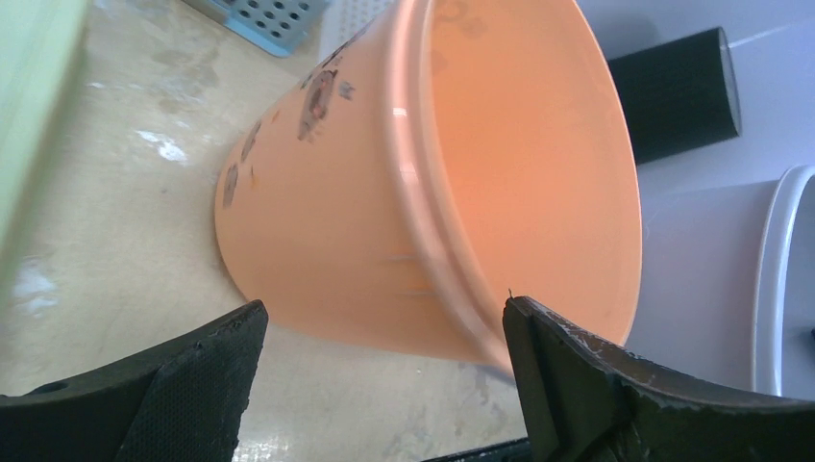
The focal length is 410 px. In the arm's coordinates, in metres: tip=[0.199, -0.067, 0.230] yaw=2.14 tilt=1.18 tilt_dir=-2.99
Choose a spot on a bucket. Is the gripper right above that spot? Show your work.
Bucket: at (429, 180)
Going straight down, the gripper lands at: (188, 307)
Offset right in the image ≈ 0.001 m
Offset up in the image ≈ 0.042 m
Image right, in the arm's axes = (cos(yaw), sin(yaw)) = (cos(2.14), sin(2.14)) = (-0.539, 0.842)
Image up, in the arm's axes = (-sin(yaw), cos(yaw)) = (-0.842, -0.539)
Move = offset right × image right + offset up × image up = 0.001 × (-0.539, 0.842) + 0.042 × (-0.842, -0.539) = (-0.036, -0.022) m
Target = tip + move = (0.199, -0.067) + (-0.036, -0.022) = (0.163, -0.089) m
Distance to move = √((-0.036)² + (-0.022)²) = 0.042 m
Lined up (within 0.02 m)? 0.042 ≥ 0.02, so no
